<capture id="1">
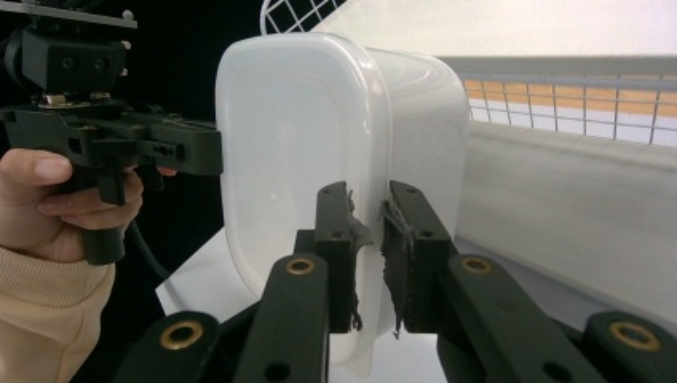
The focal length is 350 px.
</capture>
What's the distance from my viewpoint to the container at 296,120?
13.6 centimeters

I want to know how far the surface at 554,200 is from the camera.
30.9 centimeters

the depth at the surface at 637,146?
30.6 centimeters

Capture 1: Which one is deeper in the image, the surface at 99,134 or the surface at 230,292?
the surface at 230,292

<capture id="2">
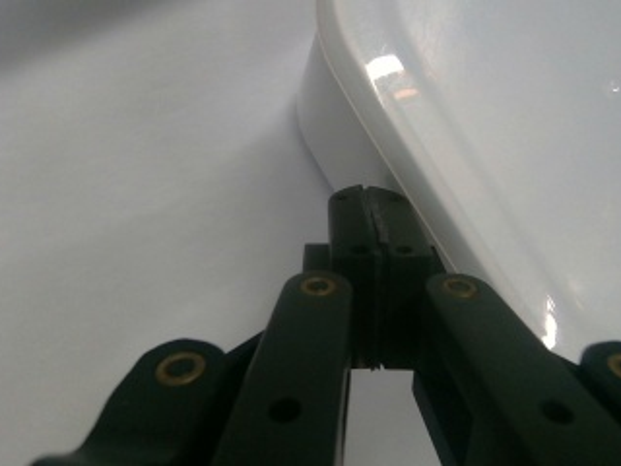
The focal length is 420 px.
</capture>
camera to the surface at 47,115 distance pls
15.1 centimeters

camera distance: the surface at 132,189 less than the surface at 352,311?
no

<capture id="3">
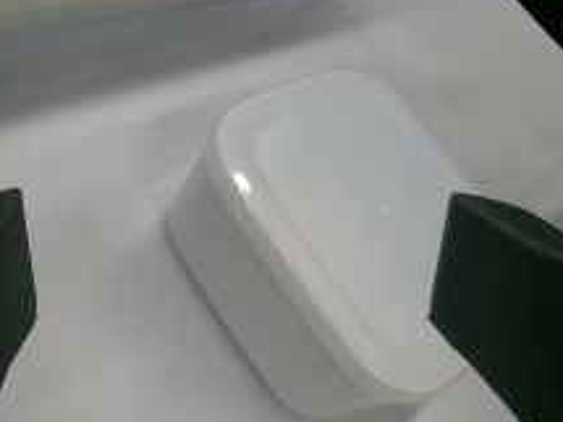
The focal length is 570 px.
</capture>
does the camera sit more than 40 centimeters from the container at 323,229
no

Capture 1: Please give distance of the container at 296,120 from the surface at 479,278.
9.5 centimeters

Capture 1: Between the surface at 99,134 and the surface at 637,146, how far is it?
41.2 centimeters

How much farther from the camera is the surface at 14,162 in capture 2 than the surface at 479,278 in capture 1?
8.2 centimeters

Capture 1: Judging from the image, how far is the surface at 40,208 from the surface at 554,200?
39.0 centimeters

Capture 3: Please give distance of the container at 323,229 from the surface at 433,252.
5.0 centimeters

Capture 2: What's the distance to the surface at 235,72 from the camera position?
17.0 centimeters

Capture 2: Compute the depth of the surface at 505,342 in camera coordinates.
6.1 centimeters

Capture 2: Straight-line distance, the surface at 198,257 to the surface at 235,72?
7.5 centimeters

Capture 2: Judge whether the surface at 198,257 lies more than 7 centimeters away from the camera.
yes

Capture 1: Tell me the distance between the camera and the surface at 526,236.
30.0 centimeters

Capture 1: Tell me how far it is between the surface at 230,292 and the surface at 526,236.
34.2 centimeters

